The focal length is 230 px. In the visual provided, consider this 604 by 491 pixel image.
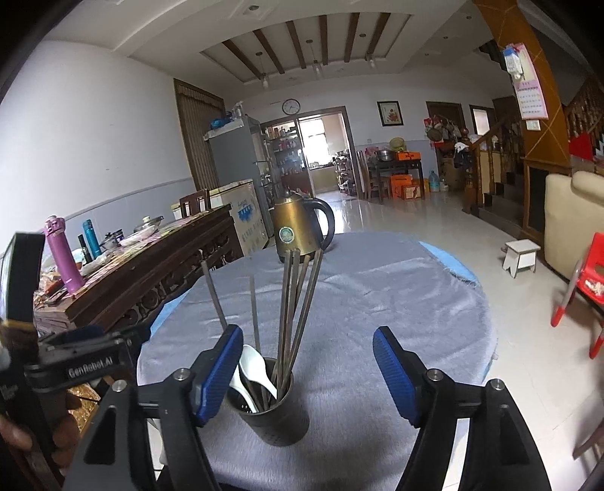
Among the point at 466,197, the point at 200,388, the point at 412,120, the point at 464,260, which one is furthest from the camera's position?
the point at 412,120

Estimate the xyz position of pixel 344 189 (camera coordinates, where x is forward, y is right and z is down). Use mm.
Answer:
(4941, 859, -1709)

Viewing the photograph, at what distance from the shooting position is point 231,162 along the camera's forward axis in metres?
2.90

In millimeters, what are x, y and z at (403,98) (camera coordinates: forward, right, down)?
(3612, 2046, -3531)

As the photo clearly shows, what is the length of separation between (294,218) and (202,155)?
2.75 metres

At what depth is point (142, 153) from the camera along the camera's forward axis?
5.184 ft

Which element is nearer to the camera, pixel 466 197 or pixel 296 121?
pixel 466 197

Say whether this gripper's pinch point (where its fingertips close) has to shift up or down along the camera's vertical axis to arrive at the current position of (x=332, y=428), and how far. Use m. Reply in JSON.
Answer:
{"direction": "down", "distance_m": 0.176}

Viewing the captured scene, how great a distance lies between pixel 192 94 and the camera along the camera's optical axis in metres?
2.35

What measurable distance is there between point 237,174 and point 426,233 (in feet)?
8.39

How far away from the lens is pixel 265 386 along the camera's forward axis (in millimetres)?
246

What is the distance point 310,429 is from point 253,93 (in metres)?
5.14

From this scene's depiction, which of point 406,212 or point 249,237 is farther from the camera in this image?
point 406,212

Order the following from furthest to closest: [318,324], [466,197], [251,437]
[466,197]
[318,324]
[251,437]

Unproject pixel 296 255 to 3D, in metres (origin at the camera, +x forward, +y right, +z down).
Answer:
(0.236, -0.010, -0.011)

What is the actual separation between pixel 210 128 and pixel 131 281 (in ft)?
10.85

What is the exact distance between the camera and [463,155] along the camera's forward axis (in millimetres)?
2271

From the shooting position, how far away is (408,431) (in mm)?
215

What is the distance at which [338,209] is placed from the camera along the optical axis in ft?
13.36

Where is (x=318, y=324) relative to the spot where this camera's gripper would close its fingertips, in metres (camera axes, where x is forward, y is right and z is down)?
(0.325, 0.025, 0.080)

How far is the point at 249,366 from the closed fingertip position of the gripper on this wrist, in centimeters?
15.1

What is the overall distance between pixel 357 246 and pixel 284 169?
14.265 feet

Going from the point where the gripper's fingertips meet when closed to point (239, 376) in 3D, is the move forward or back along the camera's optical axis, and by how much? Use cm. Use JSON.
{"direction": "forward", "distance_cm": 11.6}

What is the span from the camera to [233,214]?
2.10 meters

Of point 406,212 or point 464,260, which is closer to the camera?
point 464,260

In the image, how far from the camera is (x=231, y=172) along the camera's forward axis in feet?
9.72

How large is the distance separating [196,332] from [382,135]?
194.61 inches
